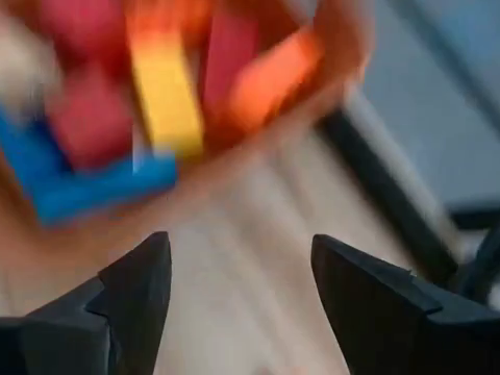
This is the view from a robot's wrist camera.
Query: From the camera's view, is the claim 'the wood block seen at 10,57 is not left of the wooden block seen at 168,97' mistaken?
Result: yes
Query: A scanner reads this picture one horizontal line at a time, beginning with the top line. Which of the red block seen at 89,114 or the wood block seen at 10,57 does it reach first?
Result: the wood block
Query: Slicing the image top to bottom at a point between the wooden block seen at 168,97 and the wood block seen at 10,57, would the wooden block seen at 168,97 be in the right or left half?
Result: right
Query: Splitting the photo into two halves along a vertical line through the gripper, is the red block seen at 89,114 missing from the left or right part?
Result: right
